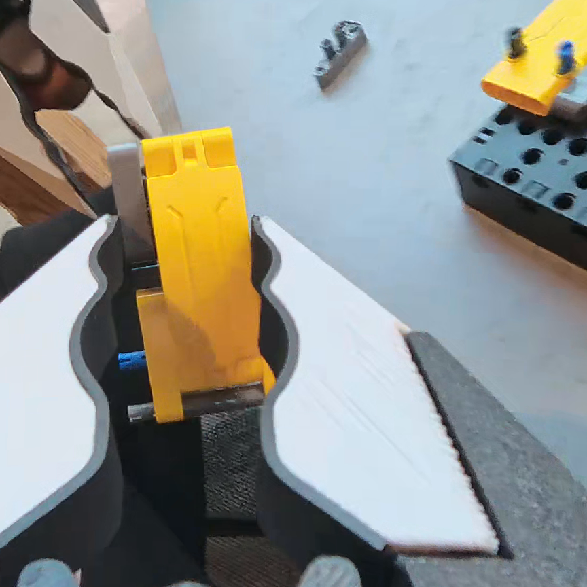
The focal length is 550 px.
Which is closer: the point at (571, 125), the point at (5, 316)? The point at (5, 316) is closest.
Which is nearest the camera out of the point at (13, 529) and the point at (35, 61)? That would be the point at (13, 529).
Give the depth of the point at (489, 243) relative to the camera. That's 19.6 cm.
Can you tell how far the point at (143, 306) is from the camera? Approximately 13.6 cm.
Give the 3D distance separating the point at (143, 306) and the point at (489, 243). It's about 11.9 cm.
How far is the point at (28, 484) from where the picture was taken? I'd estimate 6.4 cm.
